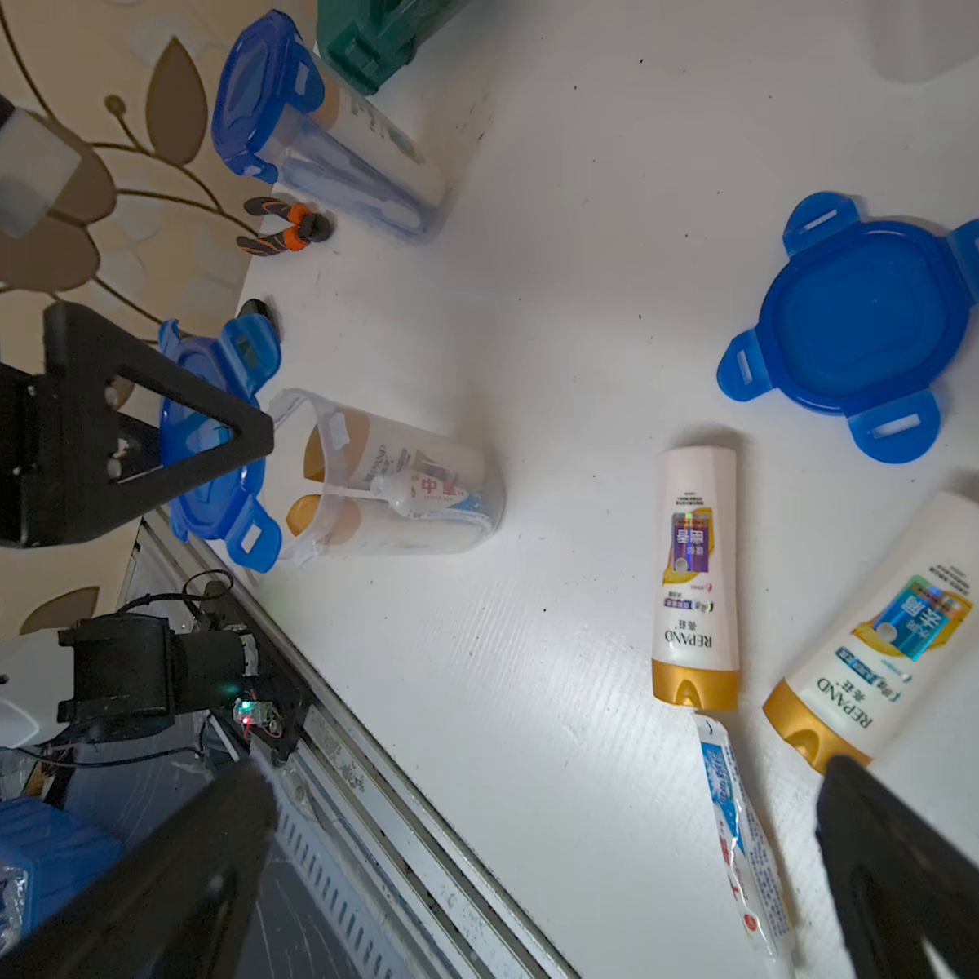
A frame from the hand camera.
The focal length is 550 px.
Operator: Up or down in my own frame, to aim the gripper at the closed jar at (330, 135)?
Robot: Up
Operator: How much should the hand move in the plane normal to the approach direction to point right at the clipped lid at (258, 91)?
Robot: 17.0cm to the left; 13.5cm up
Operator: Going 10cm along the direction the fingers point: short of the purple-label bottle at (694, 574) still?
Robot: Yes
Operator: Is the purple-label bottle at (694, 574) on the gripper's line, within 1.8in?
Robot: No
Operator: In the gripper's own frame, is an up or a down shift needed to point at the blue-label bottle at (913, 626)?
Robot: Down
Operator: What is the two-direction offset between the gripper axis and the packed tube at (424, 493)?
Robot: 6.4cm to the left; 5.8cm down
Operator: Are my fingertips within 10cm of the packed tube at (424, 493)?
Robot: No
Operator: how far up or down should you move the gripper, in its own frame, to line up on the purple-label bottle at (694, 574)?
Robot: 6.8cm down
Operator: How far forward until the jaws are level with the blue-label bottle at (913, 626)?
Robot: 10.4cm
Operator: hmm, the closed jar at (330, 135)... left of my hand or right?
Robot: Left
